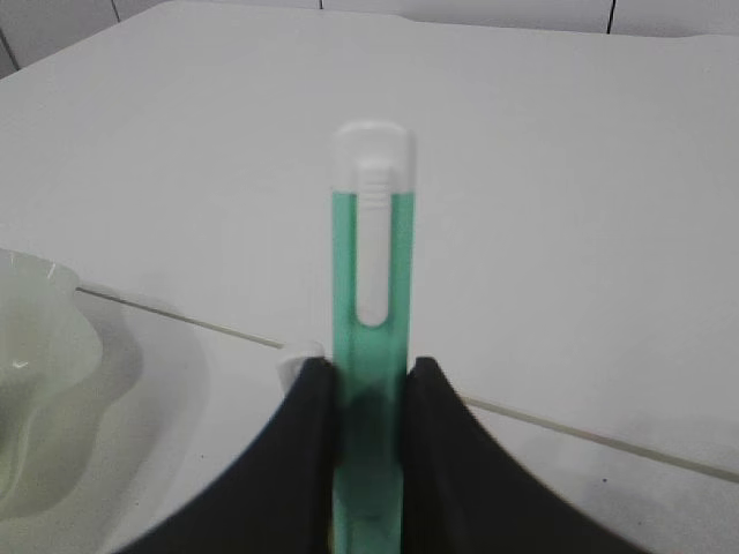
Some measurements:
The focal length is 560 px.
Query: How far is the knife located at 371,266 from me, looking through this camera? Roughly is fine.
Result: ~10 centimetres.
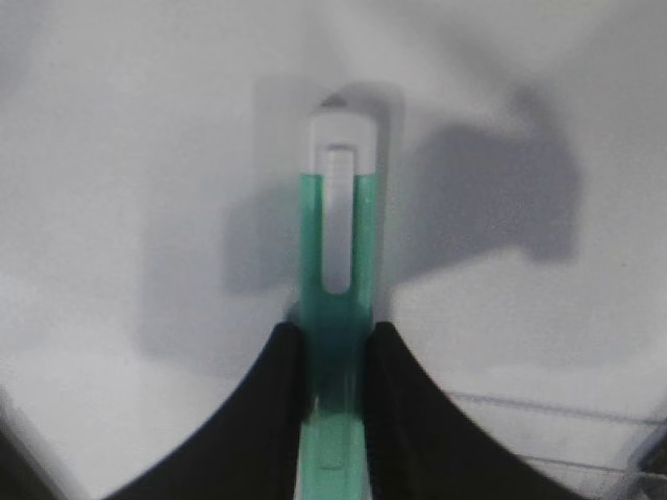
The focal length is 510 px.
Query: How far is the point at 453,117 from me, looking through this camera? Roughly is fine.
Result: ~11 centimetres.
